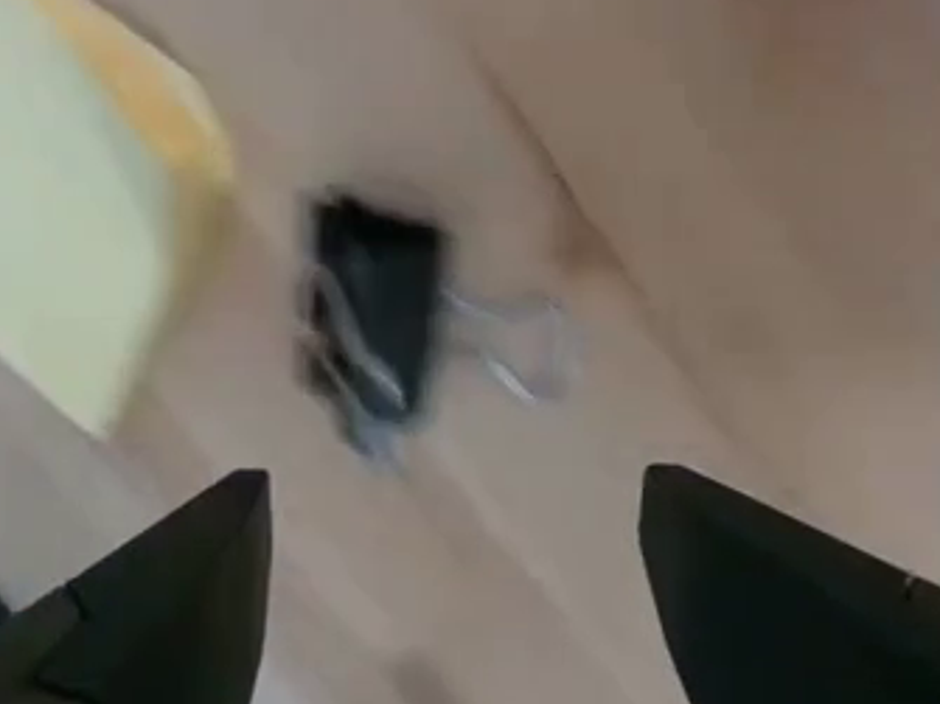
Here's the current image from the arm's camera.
The gripper is lined up with the black binder clip at (391, 321) once it moves 10mm left and 15mm up.
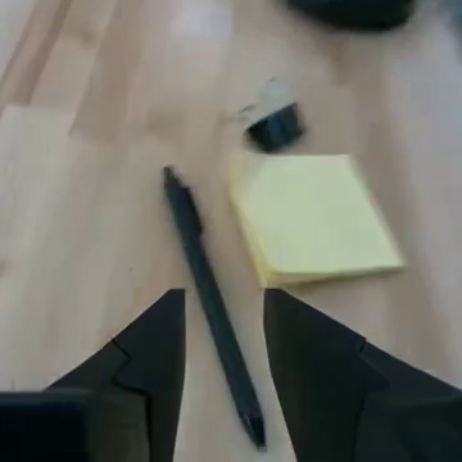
The gripper is lined up with the small black binder clip at (273, 126) once it moves 42mm right and 31mm up.
